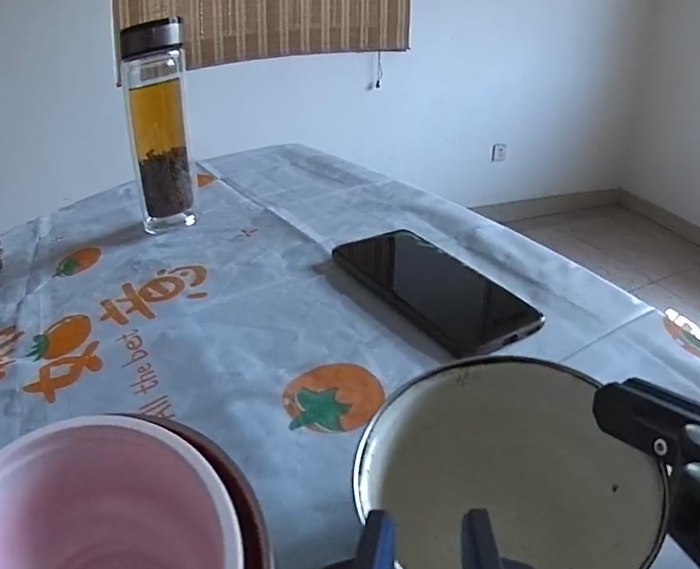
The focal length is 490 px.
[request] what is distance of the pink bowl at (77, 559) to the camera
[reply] 13.8 cm.
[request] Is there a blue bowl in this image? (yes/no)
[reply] No.
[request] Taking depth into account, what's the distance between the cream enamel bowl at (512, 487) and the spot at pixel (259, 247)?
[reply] 31.0 cm.
